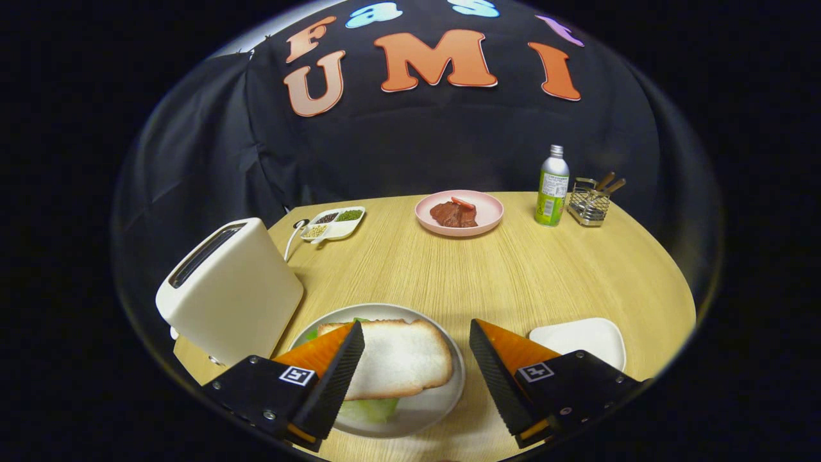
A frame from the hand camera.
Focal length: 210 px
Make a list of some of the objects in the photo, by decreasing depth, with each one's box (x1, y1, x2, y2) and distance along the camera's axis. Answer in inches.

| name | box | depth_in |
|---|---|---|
| pink plate | [415, 190, 504, 237] | 19.1 |
| white divided tray | [300, 207, 366, 241] | 18.7 |
| brown meat slice | [459, 206, 478, 228] | 18.0 |
| brown meat slice | [430, 201, 459, 227] | 18.0 |
| metal wire basket | [568, 177, 610, 227] | 14.1 |
| green bottle | [534, 145, 570, 227] | 13.1 |
| white bread slice | [317, 320, 453, 401] | 7.2 |

